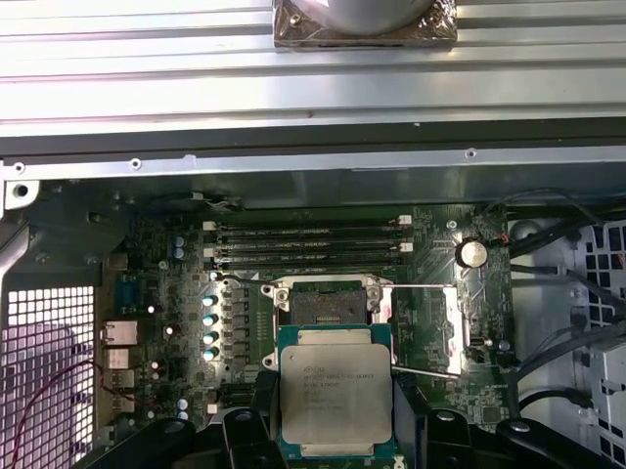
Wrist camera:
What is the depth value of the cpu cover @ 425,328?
Roughly 298 mm.
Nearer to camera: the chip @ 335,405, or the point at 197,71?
Going with the chip @ 335,405.
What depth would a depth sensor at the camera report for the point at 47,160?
About 161 mm.
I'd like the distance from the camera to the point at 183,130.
Estimated at 160 mm.
